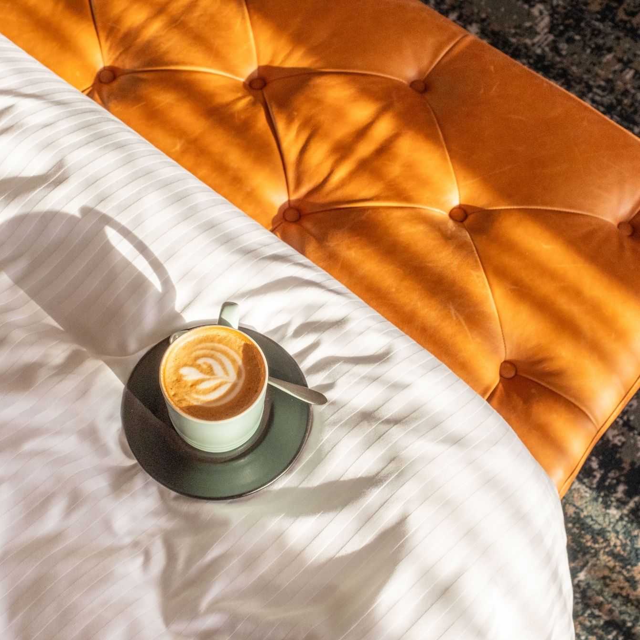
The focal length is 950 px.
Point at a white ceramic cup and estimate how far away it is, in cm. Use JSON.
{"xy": [224, 426], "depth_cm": 71.5}
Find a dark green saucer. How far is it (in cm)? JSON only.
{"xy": [214, 466], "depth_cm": 76.1}
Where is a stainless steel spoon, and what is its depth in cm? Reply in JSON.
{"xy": [281, 385], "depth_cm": 75.3}
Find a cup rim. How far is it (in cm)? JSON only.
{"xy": [221, 419], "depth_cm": 71.1}
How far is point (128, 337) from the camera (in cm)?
80.9
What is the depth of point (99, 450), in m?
0.764
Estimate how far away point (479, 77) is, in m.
1.010
